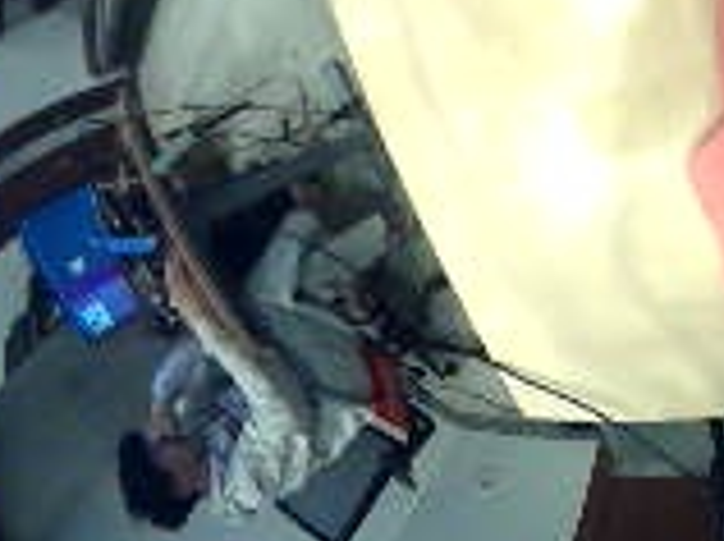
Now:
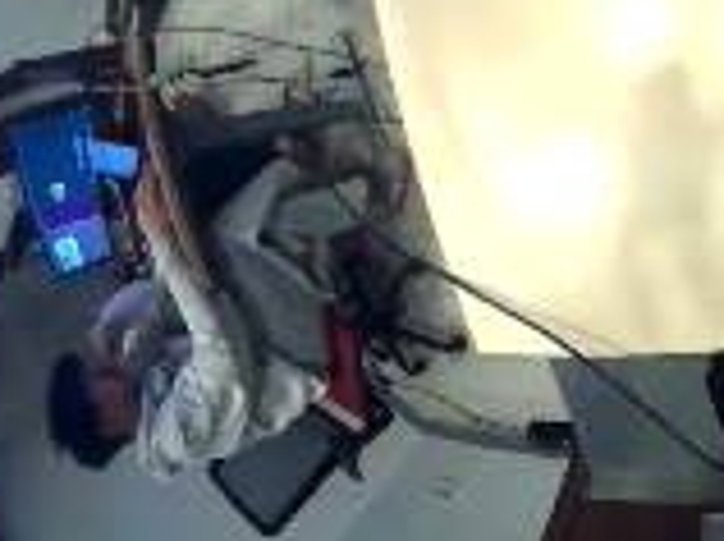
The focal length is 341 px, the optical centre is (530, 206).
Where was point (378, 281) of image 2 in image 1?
[404, 298]
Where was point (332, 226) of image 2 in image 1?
[357, 264]
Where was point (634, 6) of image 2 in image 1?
[651, 184]
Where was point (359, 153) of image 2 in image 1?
[369, 181]
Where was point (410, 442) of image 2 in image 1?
[451, 439]
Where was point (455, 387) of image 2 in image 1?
[487, 385]
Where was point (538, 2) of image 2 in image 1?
[559, 175]
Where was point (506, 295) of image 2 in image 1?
[546, 382]
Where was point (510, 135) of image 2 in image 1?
[542, 280]
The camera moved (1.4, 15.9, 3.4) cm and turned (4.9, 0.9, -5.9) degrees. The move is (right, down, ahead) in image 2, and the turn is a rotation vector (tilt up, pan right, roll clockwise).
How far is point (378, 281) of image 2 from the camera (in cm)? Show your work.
Match in image 1: (404, 298)
Lens distortion: too large to triangulate
Depth by eye ≈ 147.6 cm
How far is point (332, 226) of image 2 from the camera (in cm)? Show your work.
Match in image 1: (357, 264)
Lens distortion: too large to triangulate
Depth by eye ≈ 97.0 cm
